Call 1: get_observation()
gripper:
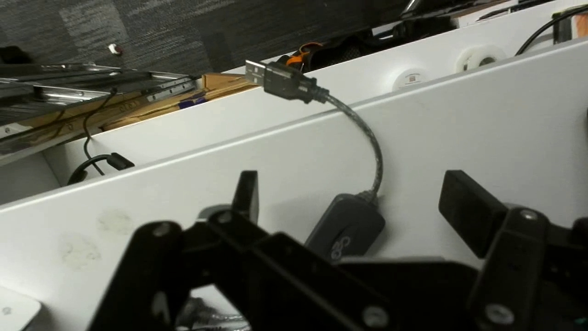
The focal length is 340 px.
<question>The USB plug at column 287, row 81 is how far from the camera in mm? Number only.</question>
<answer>181</answer>
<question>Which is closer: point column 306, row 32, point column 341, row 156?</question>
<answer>point column 341, row 156</answer>
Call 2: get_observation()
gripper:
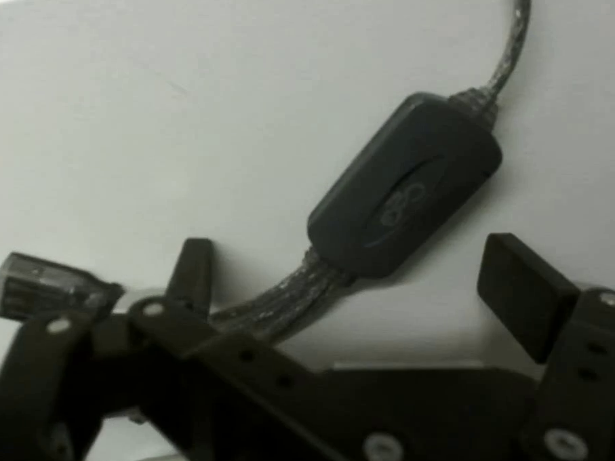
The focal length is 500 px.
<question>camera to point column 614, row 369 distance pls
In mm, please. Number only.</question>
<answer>91</answer>
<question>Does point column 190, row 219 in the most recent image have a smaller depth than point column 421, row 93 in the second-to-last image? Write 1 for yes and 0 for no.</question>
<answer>1</answer>
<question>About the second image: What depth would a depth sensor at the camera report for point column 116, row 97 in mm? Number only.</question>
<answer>134</answer>
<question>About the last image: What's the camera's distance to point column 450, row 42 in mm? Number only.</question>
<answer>141</answer>
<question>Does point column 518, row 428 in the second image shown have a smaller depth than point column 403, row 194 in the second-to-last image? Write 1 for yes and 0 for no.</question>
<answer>1</answer>
